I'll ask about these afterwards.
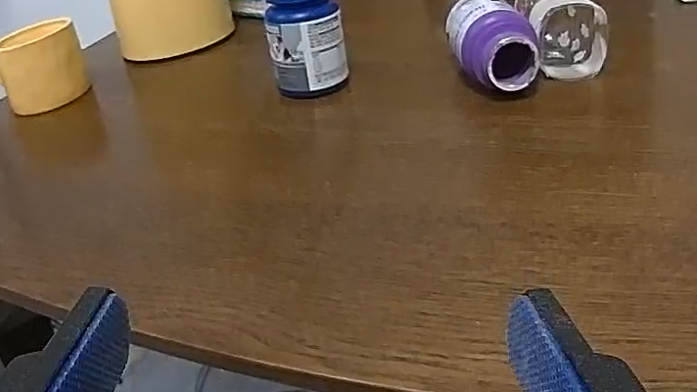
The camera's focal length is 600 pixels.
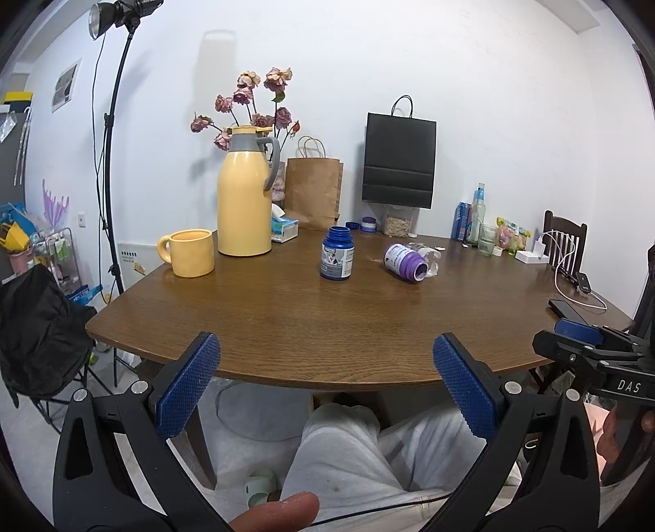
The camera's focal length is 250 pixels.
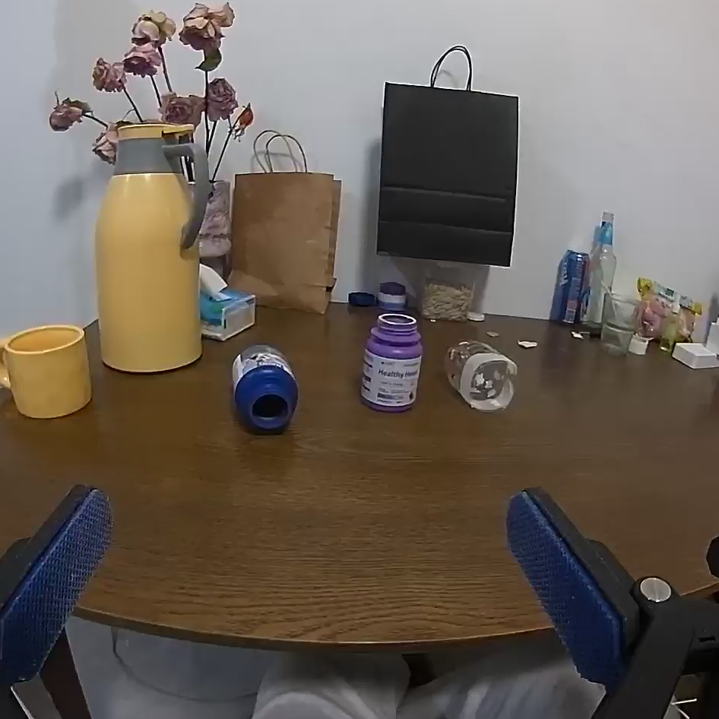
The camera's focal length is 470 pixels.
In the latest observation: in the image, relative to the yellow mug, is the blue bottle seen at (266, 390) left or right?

right

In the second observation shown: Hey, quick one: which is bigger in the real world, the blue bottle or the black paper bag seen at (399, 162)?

black paper bag

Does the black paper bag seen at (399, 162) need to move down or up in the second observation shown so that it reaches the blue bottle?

down

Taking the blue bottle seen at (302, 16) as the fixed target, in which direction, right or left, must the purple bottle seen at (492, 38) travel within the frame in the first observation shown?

left

